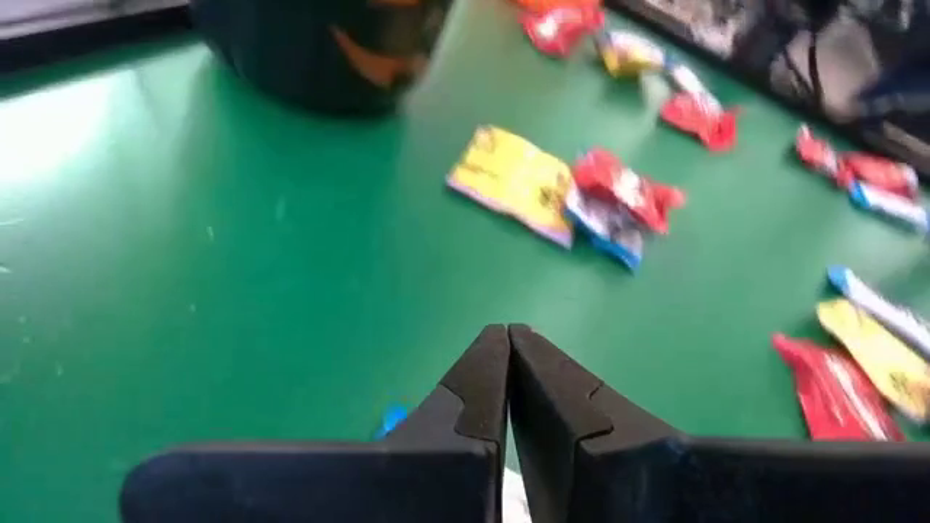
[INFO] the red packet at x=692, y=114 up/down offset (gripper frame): 3.9 cm up
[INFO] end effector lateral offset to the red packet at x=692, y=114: 20.6 cm to the right
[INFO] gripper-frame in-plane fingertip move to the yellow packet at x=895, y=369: 26.1 cm to the right, then 10.8 cm down
